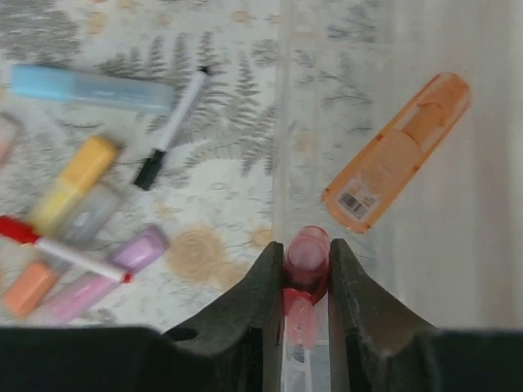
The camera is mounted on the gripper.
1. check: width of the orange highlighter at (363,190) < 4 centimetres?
Yep.
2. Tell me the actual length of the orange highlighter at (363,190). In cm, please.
About 8.5 centimetres.
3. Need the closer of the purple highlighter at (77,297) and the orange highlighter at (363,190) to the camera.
The orange highlighter.
